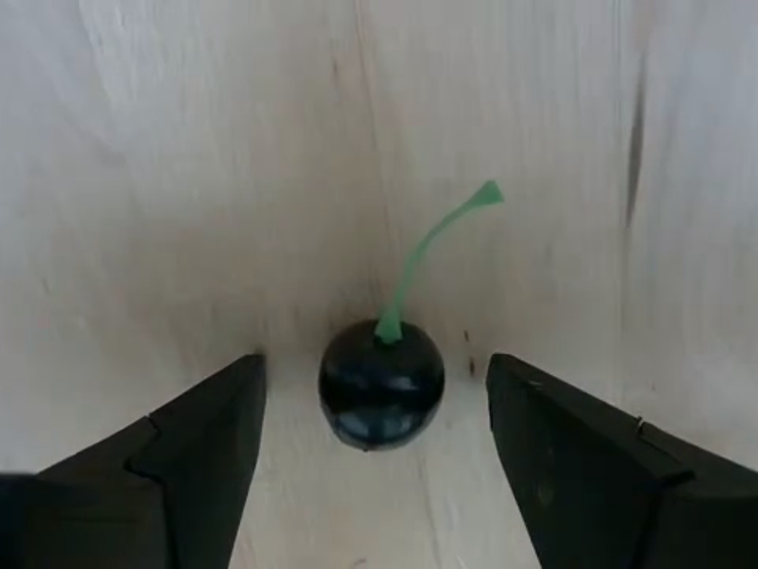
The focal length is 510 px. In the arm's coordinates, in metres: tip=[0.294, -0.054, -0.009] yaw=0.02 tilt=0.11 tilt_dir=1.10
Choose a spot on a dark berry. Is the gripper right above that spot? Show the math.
Dark berry: pixel (379, 384)
Going straight down, the gripper lands at: (380, 379)
Offset right in the picture ≈ -0.003 m
Offset up in the picture ≈ 0.008 m
Picture right, in the arm's axes = (cos(yaw), sin(yaw)) = (cos(0.02), sin(0.02)) = (1.000, 0.020)
Picture up, in the arm's axes = (-sin(yaw), cos(yaw)) = (-0.020, 1.000)
Move = offset right · picture right + offset up · picture up = -0.003 · (1.000, 0.020) + 0.008 · (-0.020, 1.000) = (-0.003, 0.008) m
Target = tip + move = (0.294, -0.054) + (-0.003, 0.008) = (0.291, -0.046) m
Distance to move = √((-0.003)² + 0.008²) = 0.009 m
Lined up (within 0.02 m)? 0.009 < 0.02, so yes
